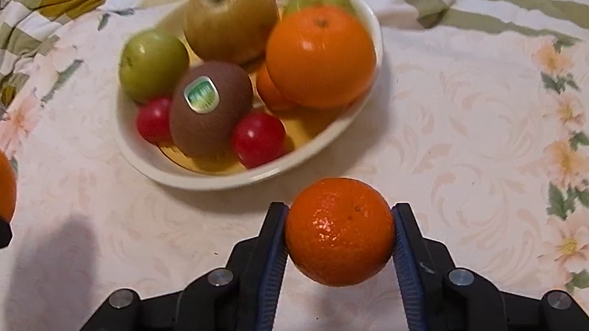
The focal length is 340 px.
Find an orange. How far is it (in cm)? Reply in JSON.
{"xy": [319, 64], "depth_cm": 15.8}
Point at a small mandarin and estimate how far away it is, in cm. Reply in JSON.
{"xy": [339, 232], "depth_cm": 9.8}
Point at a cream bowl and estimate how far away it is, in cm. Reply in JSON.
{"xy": [250, 180], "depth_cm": 16.4}
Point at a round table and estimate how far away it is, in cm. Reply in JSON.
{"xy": [473, 138], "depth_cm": 20.4}
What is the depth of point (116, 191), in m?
0.20
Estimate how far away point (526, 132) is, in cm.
20.2
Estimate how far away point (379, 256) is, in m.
0.10
